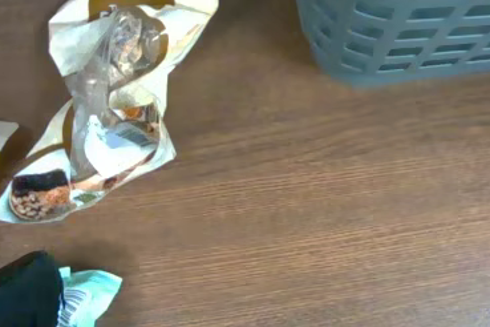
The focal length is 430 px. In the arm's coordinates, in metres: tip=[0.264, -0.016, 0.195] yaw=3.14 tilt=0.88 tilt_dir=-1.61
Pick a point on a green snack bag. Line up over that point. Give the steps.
Green snack bag: at (92, 287)
Spot straight below the gripper: (271, 302)
Gap right in the picture ~ -0.108 m
Gap up in the picture ~ 0.006 m
Picture right, in the arm's axes = (cos(yaw), sin(yaw)) = (cos(3.14), sin(3.14)) = (-1.000, 0.002)
Picture up, in the arm's axes = (-sin(yaw), cos(yaw)) = (-0.002, -1.000)
Move = gap right * picture right + gap up * picture up = -0.108 * (-1.000, 0.002) + 0.006 * (-0.002, -1.000) = (0.108, -0.006) m
Goal = tip + move = (0.264, -0.016) + (0.108, -0.006) = (0.372, -0.022) m
Distance to move = sqrt(0.108**2 + (-0.006)**2) = 0.108 m
Already lined up (within 0.02 m)? 0.108 >= 0.02, so no
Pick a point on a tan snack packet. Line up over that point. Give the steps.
Tan snack packet: at (126, 27)
Spot straight below the gripper: (271, 302)
Gap right in the picture ~ -0.104 m
Gap up in the picture ~ 0.172 m
Picture right, in the arm's axes = (cos(yaw), sin(yaw)) = (cos(3.14), sin(3.14)) = (-1.000, 0.002)
Picture up, in the arm's axes = (-sin(yaw), cos(yaw)) = (-0.002, -1.000)
Move = gap right * picture right + gap up * picture up = -0.104 * (-1.000, 0.002) + 0.172 * (-0.002, -1.000) = (0.104, -0.172) m
Goal = tip + move = (0.264, -0.016) + (0.104, -0.172) = (0.368, -0.188) m
Distance to move = sqrt(0.104**2 + (-0.172)**2) = 0.201 m
Already lined up (within 0.02 m)? 0.201 >= 0.02, so no
